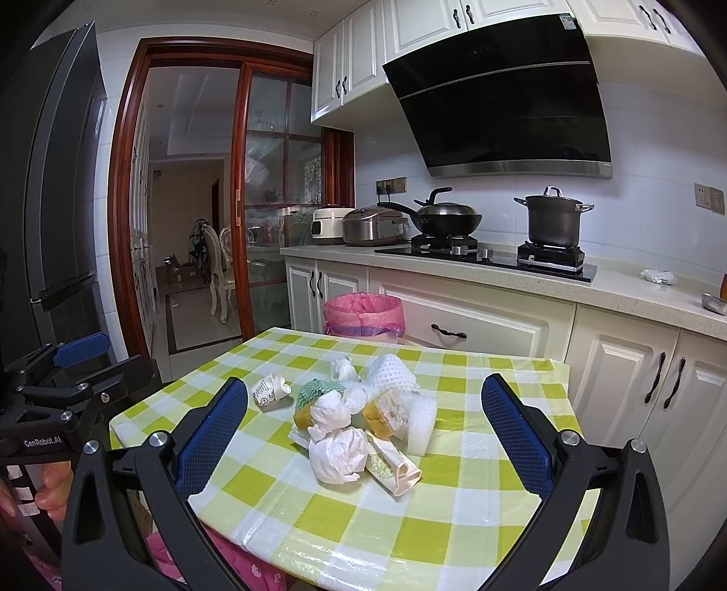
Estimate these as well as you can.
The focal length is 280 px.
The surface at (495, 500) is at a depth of 25.3 cm.
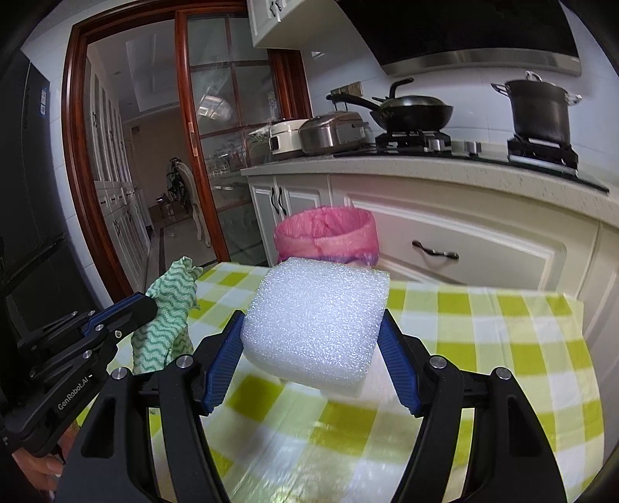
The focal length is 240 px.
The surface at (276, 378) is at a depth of 27.0 cm.
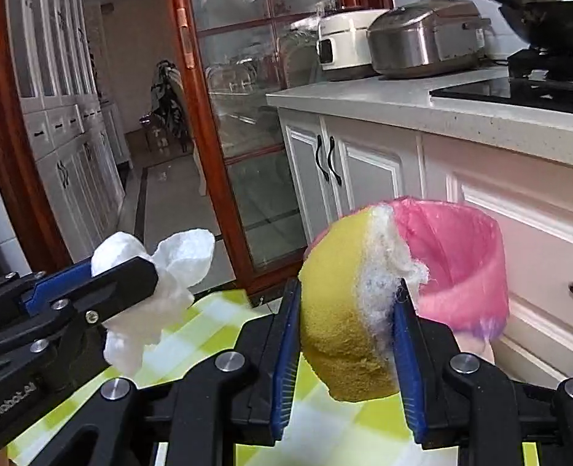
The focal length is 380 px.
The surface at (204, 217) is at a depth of 264.0 cm.
